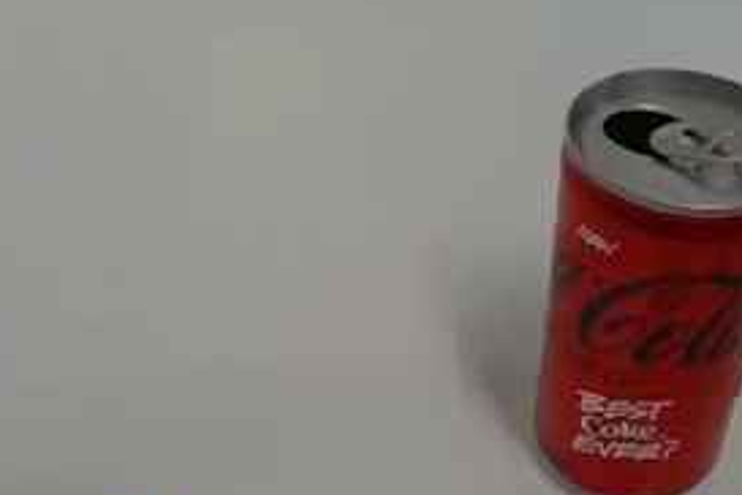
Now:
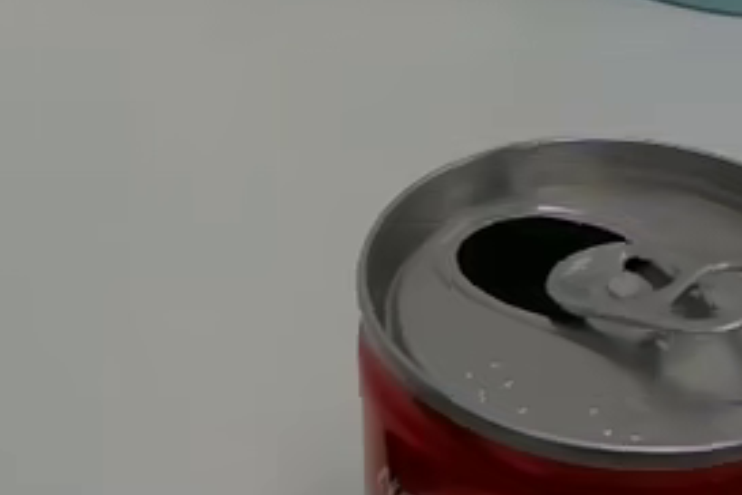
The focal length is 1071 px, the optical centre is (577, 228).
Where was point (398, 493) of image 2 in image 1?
[589, 235]
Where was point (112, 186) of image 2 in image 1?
[242, 78]
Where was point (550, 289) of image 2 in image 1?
[651, 143]
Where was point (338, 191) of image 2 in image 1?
[410, 81]
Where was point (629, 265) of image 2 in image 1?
[685, 132]
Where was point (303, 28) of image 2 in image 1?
out of view
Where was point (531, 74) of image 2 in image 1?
out of view
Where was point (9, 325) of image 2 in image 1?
[209, 179]
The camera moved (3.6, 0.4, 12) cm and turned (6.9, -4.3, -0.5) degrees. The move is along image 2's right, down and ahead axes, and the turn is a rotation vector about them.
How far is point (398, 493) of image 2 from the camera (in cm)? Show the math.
Match in image 1: (589, 235)
Lens distortion: small
Corrected for the turn = (589, 235) rotated by (-6.9, 4.3, 0.5) degrees = (669, 365)
Parallax in x = 669 − 398 = 271 px
Pixels from centre = 669 − 577 = 92 px
Depth = (focal length × move right − pixels from centre × move ahead) ÷ parallax = (1071 × 3.6 − 92 × 12) ÷ 271 = (3855.6 − 1104) ÷ 271 = 2751.6 ÷ 271 = 10.2 cm
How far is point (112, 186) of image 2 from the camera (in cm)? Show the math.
Match in image 1: (242, 78)
Lens distortion: small
Corrected for the turn = (242, 78) rotated by (-6.9, 4.3, 0.5) degrees = (332, 207)
Parallax in x = 332 − 112 = 220 px
Pixels from centre = 332 − 577 = -245 px
Depth = (focal length × move right − pixels from centre × move ahead) ÷ parallax = (1071 × 3.6 − (-245) × 12) ÷ 220 = (3855.6 − (-2940)) ÷ 220 = 6795.6 ÷ 220 = 30.9 cm
